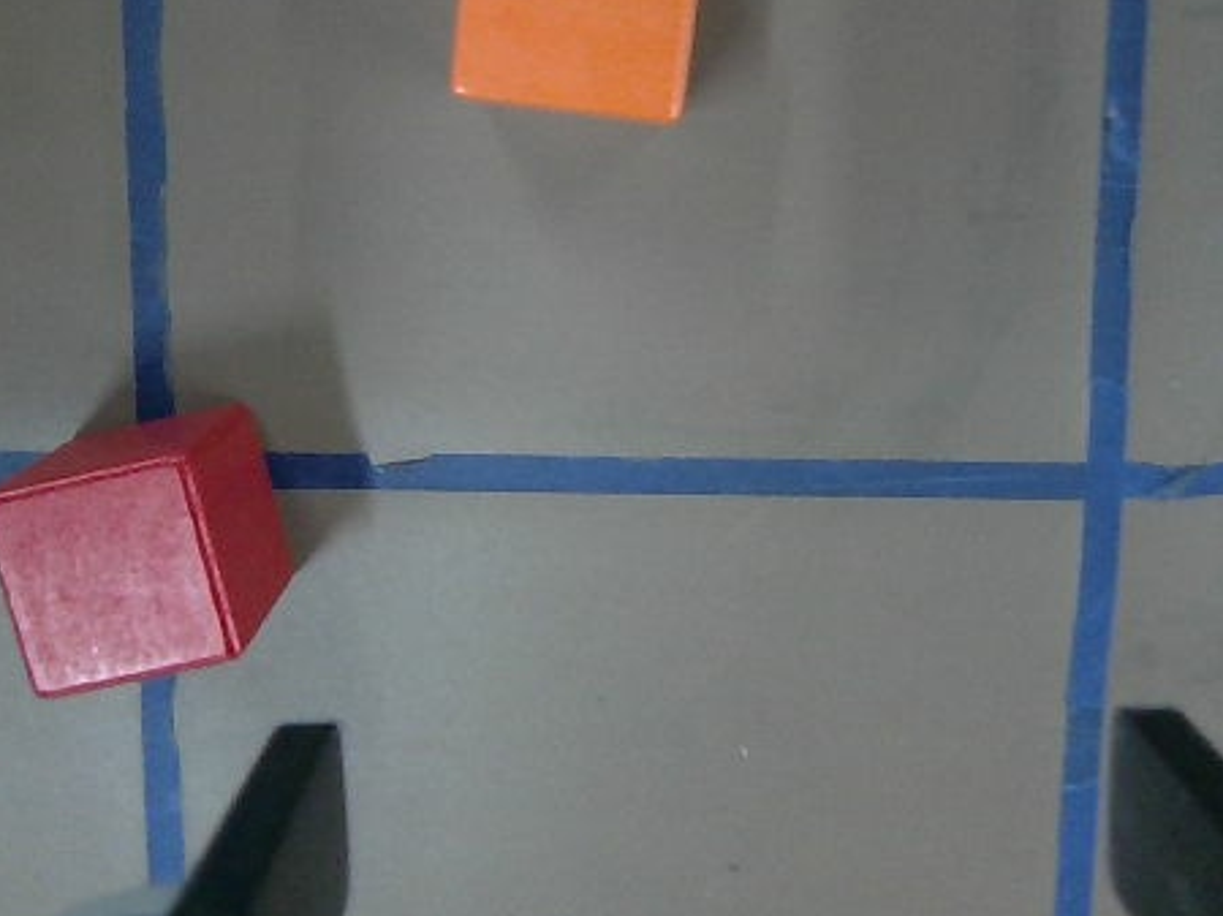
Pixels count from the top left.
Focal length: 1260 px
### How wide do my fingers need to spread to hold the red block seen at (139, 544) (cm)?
6 centimeters

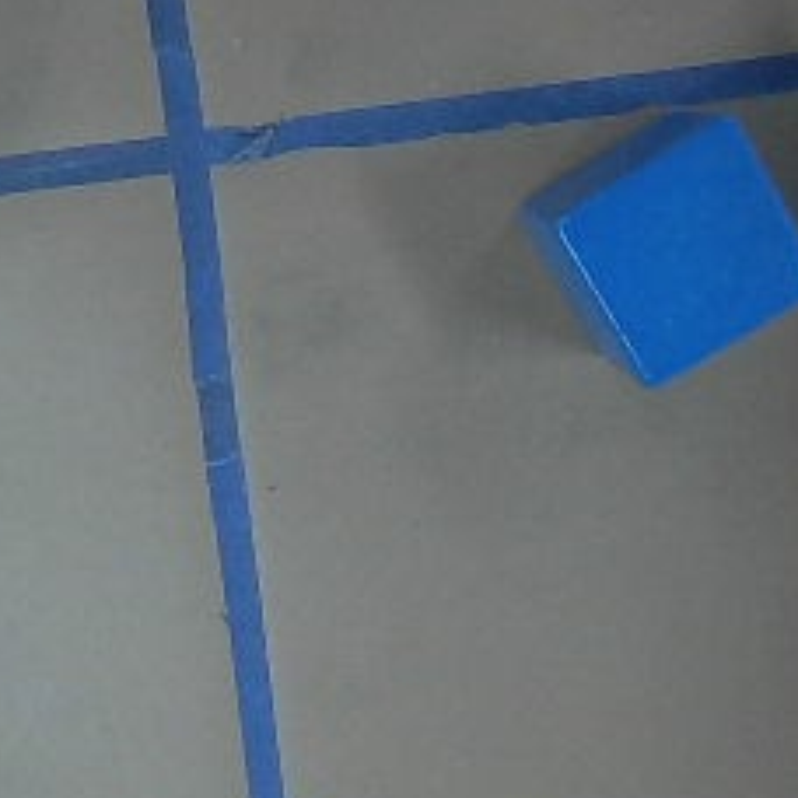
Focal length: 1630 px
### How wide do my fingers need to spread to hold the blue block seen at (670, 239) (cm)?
5 centimeters

